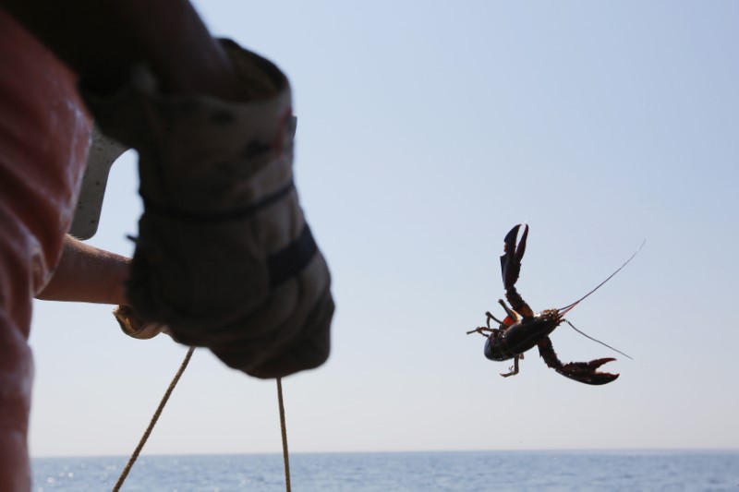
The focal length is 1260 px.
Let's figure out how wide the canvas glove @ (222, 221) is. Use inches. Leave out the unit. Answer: 5
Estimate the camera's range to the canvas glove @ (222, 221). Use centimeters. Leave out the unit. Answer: 86
